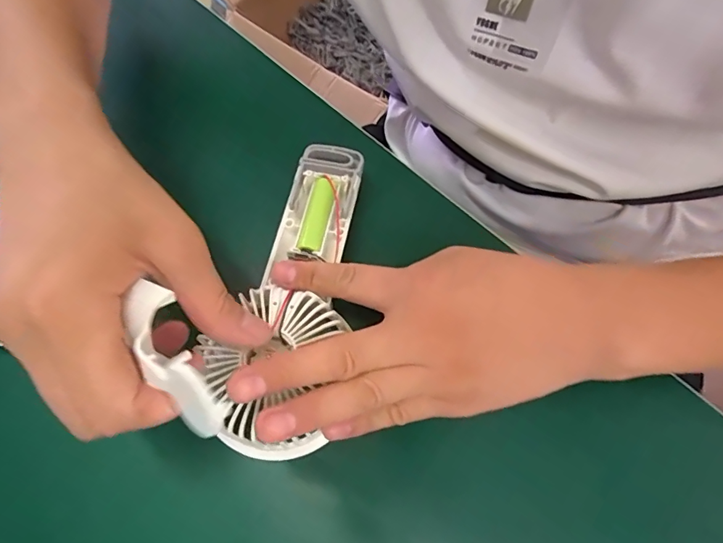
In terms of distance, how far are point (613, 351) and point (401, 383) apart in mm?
98

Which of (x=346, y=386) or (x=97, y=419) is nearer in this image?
(x=97, y=419)

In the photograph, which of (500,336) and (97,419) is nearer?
(97,419)

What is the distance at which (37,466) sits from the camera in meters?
0.249

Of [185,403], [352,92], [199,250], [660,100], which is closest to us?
[185,403]

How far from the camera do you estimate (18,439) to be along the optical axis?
255 millimetres

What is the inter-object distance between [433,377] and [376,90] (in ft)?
3.490

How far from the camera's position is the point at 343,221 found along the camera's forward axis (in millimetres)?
275

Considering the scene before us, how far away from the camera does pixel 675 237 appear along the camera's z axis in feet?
1.137

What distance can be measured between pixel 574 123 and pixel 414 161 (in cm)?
15.4

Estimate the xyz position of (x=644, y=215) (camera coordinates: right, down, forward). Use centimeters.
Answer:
(20.7, -4.1, 33.7)

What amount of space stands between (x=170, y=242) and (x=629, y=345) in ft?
0.678

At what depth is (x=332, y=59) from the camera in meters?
1.236

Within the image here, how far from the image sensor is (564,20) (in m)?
0.240

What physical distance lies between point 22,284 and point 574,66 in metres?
0.274

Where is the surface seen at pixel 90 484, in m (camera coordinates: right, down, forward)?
(-0.148, 0.116, 0.250)

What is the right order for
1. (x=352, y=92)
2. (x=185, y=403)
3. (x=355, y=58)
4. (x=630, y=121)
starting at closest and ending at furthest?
1. (x=185, y=403)
2. (x=630, y=121)
3. (x=352, y=92)
4. (x=355, y=58)

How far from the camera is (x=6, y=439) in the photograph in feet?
0.831

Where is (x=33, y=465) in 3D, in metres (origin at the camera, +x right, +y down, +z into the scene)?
(-0.178, 0.105, 0.249)

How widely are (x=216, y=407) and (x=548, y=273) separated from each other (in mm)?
167

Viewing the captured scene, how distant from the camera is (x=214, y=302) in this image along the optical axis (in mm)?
203

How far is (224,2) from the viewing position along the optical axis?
100.2 cm

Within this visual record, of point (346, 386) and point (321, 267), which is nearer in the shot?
point (346, 386)
